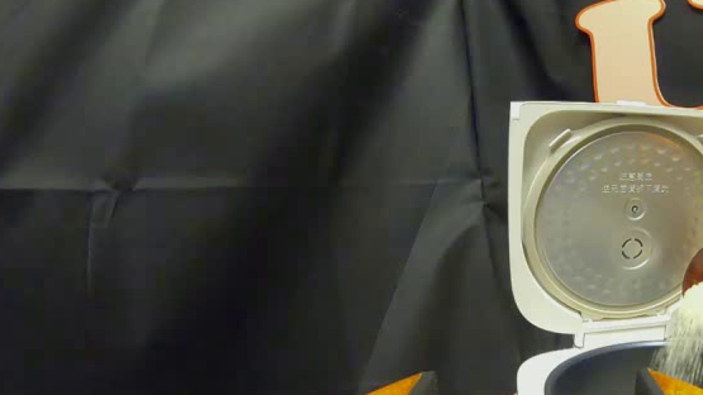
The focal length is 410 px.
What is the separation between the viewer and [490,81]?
2.408 feet

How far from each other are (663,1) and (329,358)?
0.817 m

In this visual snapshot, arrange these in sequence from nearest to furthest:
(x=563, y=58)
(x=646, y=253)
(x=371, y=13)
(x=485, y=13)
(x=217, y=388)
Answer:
(x=646, y=253)
(x=217, y=388)
(x=563, y=58)
(x=371, y=13)
(x=485, y=13)

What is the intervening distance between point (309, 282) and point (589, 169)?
448 millimetres

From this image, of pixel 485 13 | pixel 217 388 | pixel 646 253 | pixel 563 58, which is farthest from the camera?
pixel 485 13

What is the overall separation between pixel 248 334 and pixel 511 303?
0.465 metres

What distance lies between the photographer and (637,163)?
0.892ft

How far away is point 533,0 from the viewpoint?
26.07 inches

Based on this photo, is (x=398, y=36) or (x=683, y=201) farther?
(x=398, y=36)

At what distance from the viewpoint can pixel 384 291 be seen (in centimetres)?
65.5

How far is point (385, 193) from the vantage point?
679mm

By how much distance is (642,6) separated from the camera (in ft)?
1.436

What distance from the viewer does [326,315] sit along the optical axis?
615 mm

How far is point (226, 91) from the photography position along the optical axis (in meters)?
0.551

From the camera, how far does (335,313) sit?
62.0 centimetres

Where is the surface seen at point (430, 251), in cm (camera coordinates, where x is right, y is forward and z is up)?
(13.3, 68.4, -10.5)

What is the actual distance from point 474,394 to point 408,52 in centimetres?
74.0

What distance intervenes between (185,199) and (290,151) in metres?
0.175

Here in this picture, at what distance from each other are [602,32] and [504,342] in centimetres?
65.2

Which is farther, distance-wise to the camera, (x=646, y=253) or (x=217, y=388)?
(x=217, y=388)

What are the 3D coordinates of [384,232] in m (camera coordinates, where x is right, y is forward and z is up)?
(0.054, 0.670, -0.064)

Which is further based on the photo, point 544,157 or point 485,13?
point 485,13

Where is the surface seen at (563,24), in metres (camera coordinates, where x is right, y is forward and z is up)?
(0.351, 0.606, 0.370)
